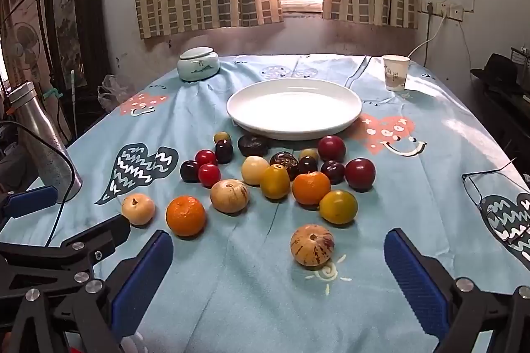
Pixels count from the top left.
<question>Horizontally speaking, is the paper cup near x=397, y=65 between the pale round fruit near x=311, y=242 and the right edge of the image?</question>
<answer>yes</answer>
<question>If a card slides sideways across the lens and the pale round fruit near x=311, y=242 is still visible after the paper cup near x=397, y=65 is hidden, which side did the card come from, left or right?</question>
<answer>right</answer>
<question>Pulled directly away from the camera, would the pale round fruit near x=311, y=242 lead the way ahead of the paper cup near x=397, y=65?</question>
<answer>no</answer>
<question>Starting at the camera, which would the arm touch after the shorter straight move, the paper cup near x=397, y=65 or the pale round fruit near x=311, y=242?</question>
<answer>the pale round fruit</answer>
